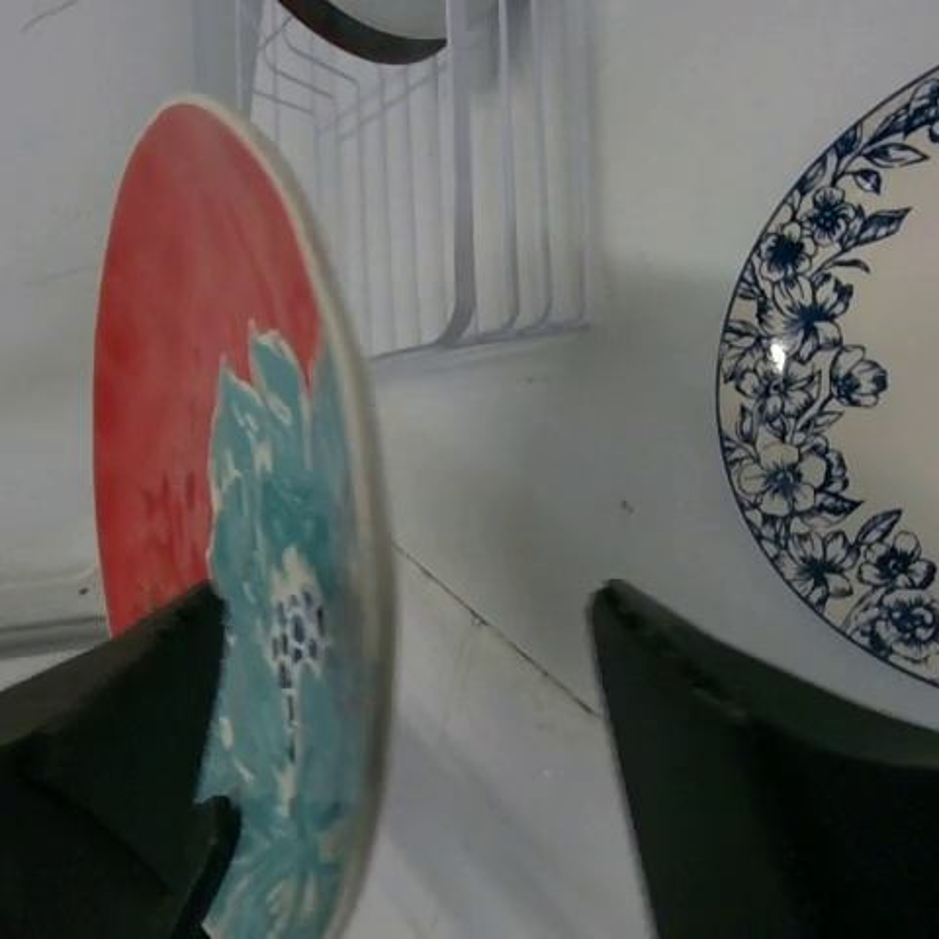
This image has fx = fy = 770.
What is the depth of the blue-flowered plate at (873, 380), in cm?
27.7
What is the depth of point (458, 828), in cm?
51.7
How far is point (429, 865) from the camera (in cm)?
54.7
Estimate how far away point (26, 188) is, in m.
0.745
